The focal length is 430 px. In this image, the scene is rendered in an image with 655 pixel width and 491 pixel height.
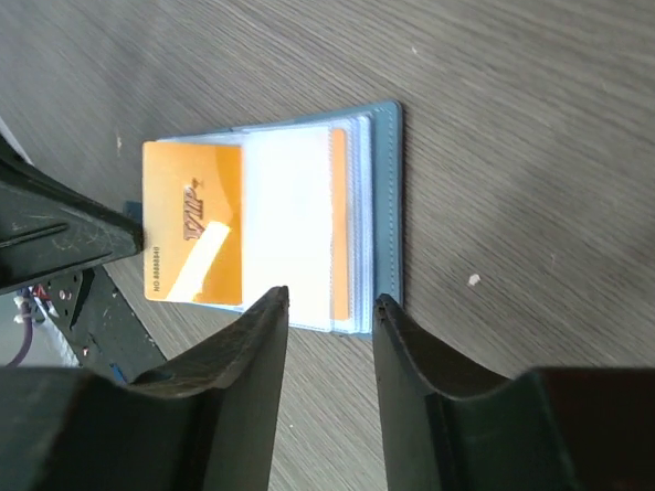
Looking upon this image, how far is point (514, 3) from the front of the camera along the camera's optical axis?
0.150m

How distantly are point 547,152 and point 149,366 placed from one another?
0.298 meters

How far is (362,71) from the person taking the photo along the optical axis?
19.0cm

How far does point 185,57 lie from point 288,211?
0.134 m

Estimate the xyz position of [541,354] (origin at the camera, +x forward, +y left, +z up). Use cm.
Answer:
(15.4, -7.8, -4.0)

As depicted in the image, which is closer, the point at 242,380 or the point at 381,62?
the point at 242,380

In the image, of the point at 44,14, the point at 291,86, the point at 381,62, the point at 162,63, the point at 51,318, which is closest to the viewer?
the point at 381,62

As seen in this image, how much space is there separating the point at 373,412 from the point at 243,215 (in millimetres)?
116

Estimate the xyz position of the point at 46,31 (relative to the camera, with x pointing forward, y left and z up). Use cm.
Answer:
(37.9, 24.4, 18.7)

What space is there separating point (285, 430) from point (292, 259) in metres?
0.102

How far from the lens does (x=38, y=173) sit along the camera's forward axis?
0.765 feet

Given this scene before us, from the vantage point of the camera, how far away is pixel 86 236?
222mm

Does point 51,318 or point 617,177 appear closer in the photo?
point 617,177

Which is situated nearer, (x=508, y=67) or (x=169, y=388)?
(x=169, y=388)

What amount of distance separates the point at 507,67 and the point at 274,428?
0.473 feet

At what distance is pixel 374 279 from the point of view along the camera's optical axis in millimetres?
187

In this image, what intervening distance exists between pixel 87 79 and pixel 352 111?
26.4 centimetres

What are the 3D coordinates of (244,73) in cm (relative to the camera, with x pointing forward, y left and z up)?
(23.5, 4.5, 9.3)

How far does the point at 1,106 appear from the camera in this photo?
46.2 centimetres

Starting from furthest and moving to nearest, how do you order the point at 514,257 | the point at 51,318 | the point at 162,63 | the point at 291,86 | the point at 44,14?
the point at 51,318 > the point at 44,14 > the point at 162,63 > the point at 291,86 > the point at 514,257

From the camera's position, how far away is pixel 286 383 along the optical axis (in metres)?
0.236

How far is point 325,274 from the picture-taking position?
0.198 meters

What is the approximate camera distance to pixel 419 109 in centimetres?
17.5
